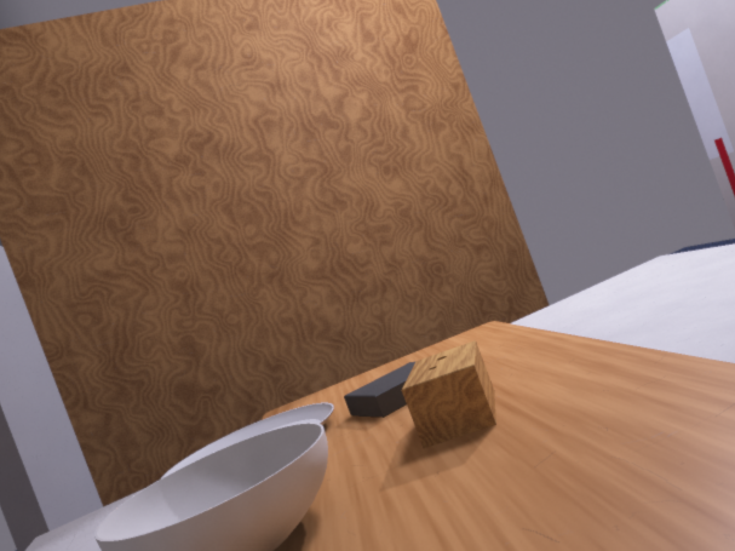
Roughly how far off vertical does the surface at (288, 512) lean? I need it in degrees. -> 38
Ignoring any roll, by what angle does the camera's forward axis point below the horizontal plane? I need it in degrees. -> 1
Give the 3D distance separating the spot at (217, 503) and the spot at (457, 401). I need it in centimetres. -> 13.8
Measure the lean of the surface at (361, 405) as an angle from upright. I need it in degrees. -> 0
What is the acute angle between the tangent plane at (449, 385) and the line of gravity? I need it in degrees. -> 0
